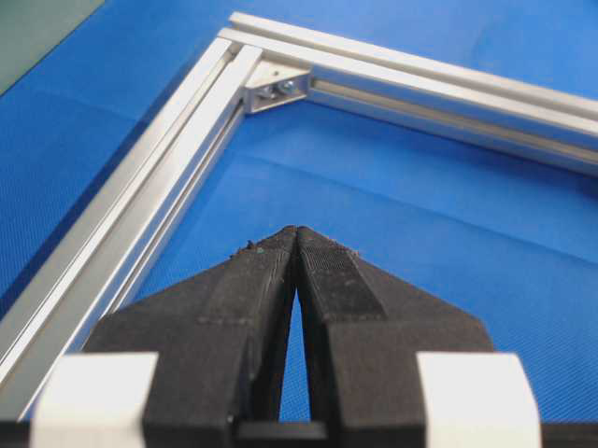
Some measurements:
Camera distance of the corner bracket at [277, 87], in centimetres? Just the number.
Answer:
34.3
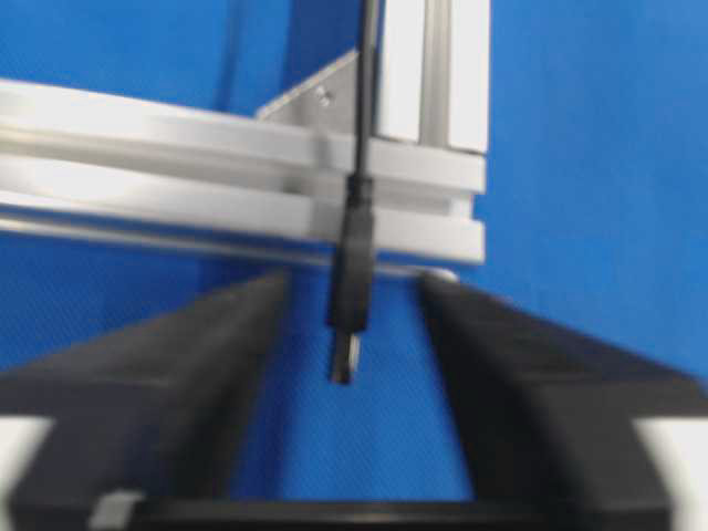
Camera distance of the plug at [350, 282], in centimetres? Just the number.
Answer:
16.1
